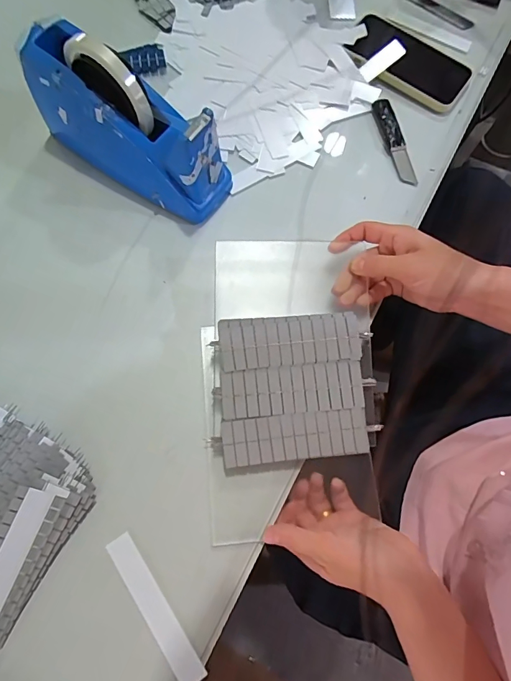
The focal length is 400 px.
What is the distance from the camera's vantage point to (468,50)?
53.8 cm

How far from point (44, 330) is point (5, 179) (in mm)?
190

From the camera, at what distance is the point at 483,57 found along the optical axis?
538mm

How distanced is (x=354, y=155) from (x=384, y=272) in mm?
189

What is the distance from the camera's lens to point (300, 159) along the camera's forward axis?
470 mm

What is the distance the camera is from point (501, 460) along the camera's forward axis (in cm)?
38.1

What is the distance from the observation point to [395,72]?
50.1 centimetres

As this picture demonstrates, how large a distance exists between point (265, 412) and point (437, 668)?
8.63 inches

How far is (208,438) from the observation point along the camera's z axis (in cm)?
36.0

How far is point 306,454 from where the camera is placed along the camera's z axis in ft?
1.143

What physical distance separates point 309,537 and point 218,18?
61.8 centimetres

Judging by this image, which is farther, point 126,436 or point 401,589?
point 126,436

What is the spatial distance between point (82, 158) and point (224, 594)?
469mm

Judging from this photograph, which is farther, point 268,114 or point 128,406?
point 268,114

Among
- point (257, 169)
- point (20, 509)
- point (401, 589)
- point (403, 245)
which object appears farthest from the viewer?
point (257, 169)

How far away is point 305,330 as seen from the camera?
1.197 ft

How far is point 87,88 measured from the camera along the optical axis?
1.215ft

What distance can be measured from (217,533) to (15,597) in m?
0.167

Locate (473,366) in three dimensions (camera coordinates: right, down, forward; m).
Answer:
(0.275, 0.033, 0.506)

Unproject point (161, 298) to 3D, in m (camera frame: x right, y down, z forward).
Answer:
(-0.097, -0.043, 0.413)

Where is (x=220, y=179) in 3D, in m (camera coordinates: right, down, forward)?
(-0.038, -0.176, 0.436)

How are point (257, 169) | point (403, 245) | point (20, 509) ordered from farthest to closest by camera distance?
point (257, 169) → point (403, 245) → point (20, 509)

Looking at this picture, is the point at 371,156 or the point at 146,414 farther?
the point at 371,156
